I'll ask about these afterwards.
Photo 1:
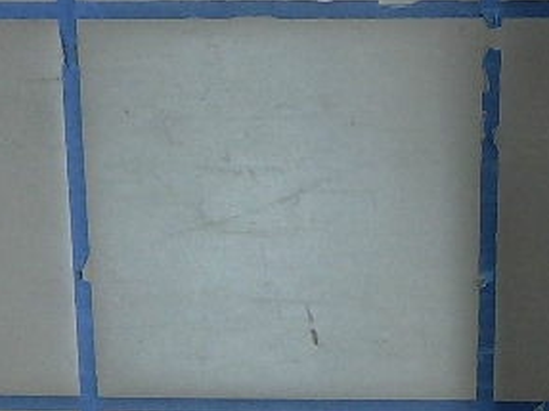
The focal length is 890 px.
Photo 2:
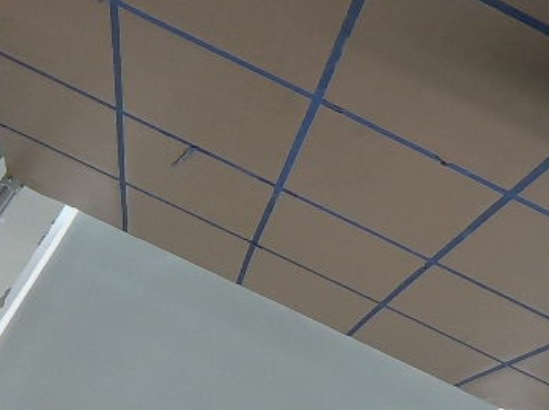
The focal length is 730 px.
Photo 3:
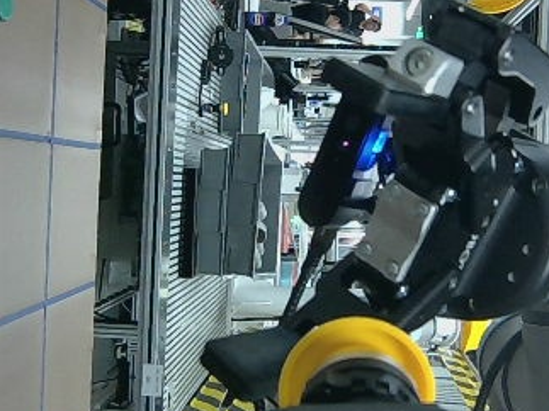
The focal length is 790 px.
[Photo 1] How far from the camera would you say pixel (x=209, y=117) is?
~0.518 metres
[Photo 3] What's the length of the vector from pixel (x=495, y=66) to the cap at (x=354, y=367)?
~0.114 metres
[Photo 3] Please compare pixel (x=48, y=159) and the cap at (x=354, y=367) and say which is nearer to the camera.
the cap at (x=354, y=367)
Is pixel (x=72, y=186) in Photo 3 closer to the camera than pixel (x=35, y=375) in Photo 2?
yes
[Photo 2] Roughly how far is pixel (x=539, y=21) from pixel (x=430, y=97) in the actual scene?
~0.160 metres
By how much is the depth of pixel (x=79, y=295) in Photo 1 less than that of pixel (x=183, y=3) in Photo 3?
1.531 metres
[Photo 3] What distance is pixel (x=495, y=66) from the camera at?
~0.243 metres
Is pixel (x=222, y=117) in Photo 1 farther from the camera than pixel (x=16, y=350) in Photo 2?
no
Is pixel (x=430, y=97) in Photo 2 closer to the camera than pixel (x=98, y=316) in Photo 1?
no
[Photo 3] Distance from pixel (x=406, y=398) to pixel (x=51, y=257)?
~1.080 metres
